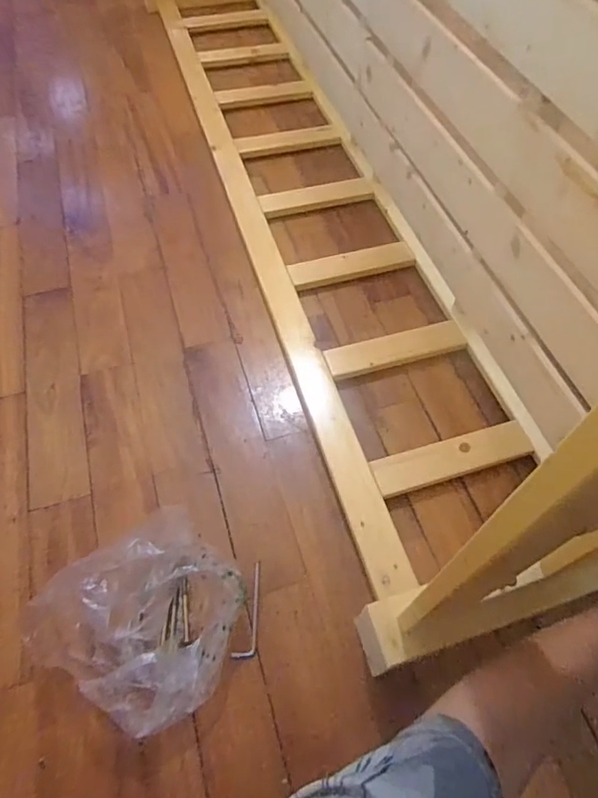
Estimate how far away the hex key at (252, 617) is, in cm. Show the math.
Opposite edges: (260, 562), (235, 660)
Actual size ≈ 13.6 cm
Apparent size = √((260 − 235)² + (660 − 562)²) = 101 px
Focal length ≈ 500 px
Depth = focal length × actual size ÷ apparent size = 500 × 13.6 ÷ 101 = 67.3 cm
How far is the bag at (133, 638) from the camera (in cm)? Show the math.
Opposite edges: (36, 663), (186, 514)
Actual size ≈ 25.6 cm
Apparent size = √((186 − 36)² + (663 − 514)²) = 211 px
Depth = focal length × actual size ÷ apparent size = 500 × 25.6 ÷ 211 = 60.7 cm
